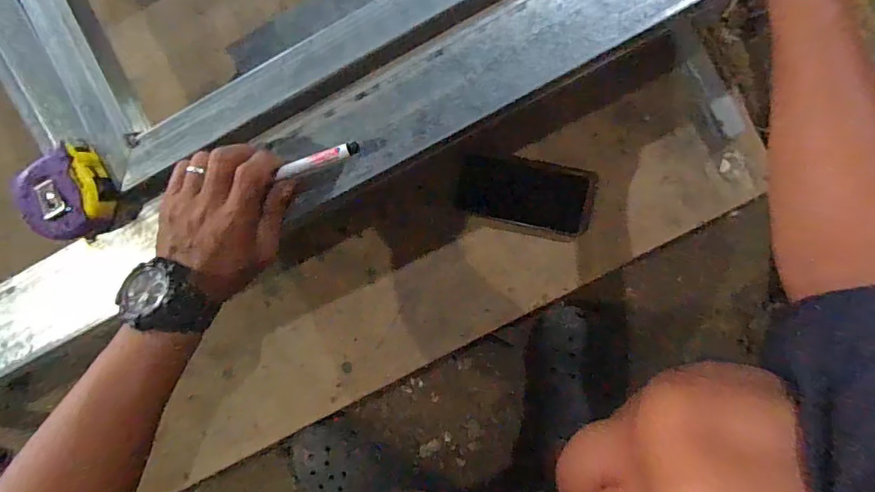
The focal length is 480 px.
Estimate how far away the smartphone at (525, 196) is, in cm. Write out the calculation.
Opposite edges: (457, 179), (590, 207)
Real size across the view ~ 17.1 cm
Size in pixels = sqrt((590 - 457)**2 + (207 - 179)**2) = 136 px
Depth = focal length * real size / size in pixels = 480 * 17.1 / 136 = 60.4 cm
